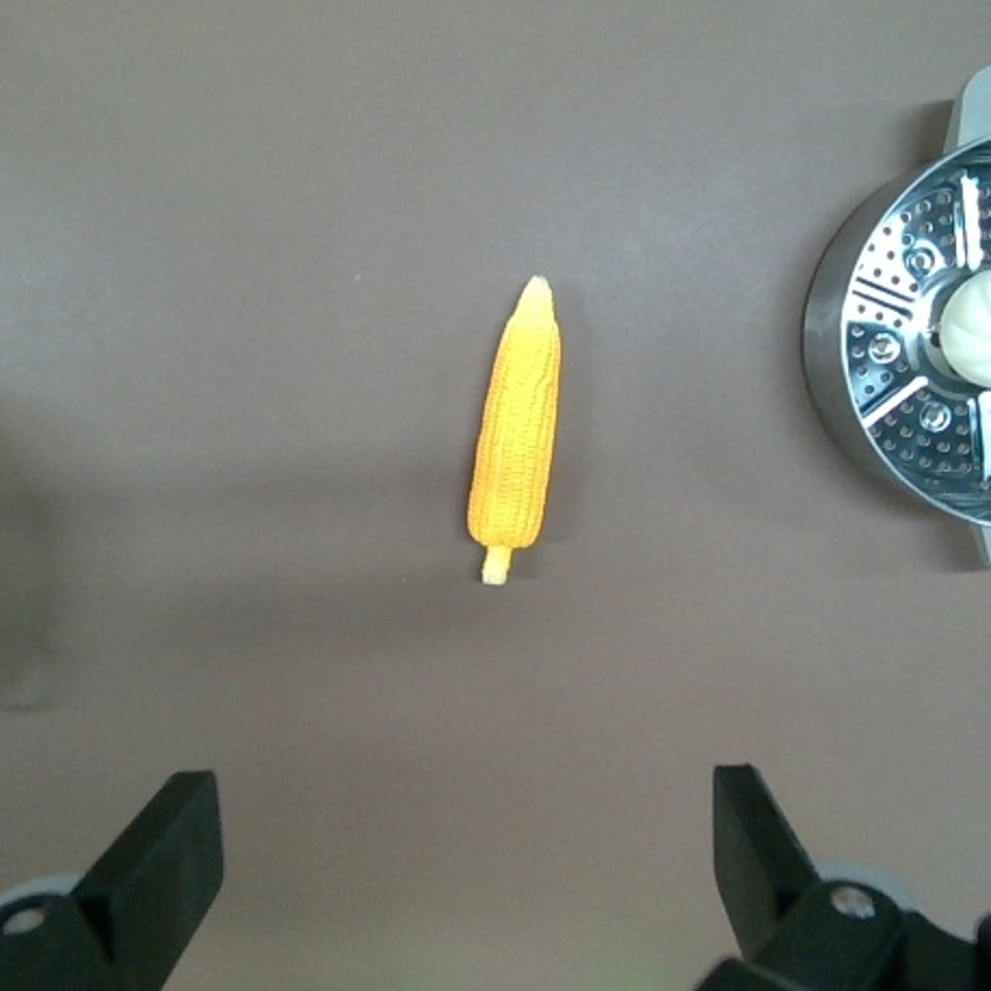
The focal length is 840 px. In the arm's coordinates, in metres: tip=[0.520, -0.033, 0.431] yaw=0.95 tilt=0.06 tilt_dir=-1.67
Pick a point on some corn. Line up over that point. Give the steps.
Corn: at (507, 483)
Spot straight below the gripper: (532, 480)
Error right in the picture ≈ -0.016 m
Error up in the picture ≈ -0.002 m
Picture right, in the arm's axes = (cos(yaw), sin(yaw)) = (cos(0.95), sin(0.95)) = (0.582, 0.813)
Picture up, in the arm's axes = (-sin(yaw), cos(yaw)) = (-0.813, 0.582)
Move = error right × picture right + error up × picture up = -0.016 × (0.582, 0.813) + (-0.002) × (-0.813, 0.582) = (-0.008, -0.014) m
New position = tip + move = (0.520, -0.033) + (-0.008, -0.014) = (0.512, -0.047) m
Distance to move = √((-0.008)² + (-0.014)²) = 0.016 m
Already lined up (within 0.02 m)? 0.016 < 0.02, so yes
